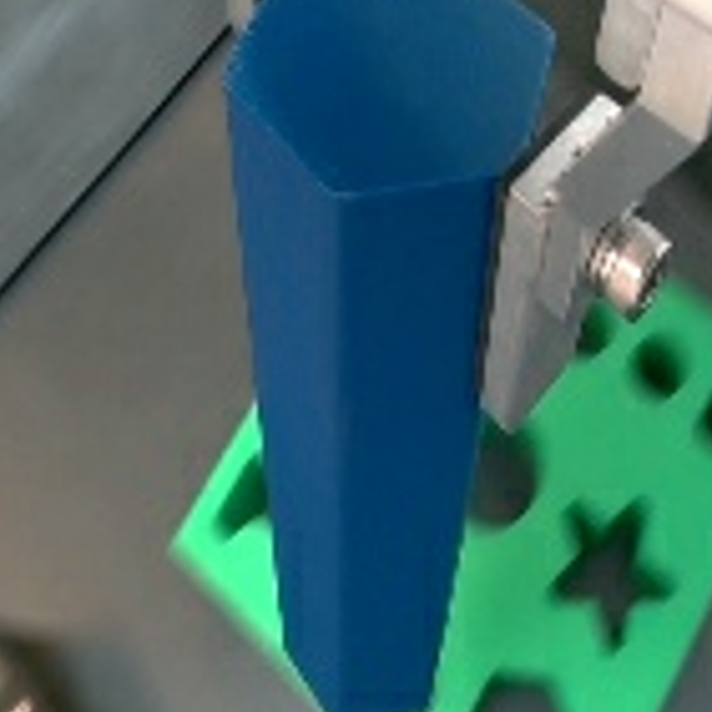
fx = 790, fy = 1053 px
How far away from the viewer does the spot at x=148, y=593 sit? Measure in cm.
45.9 cm.
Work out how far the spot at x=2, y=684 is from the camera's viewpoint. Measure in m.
0.454 m.
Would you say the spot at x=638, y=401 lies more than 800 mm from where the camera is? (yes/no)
No.
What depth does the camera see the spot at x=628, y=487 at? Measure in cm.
37.4 cm.
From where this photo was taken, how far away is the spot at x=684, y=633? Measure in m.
0.350 m.
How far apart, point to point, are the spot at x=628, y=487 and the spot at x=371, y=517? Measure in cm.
25.2 cm.
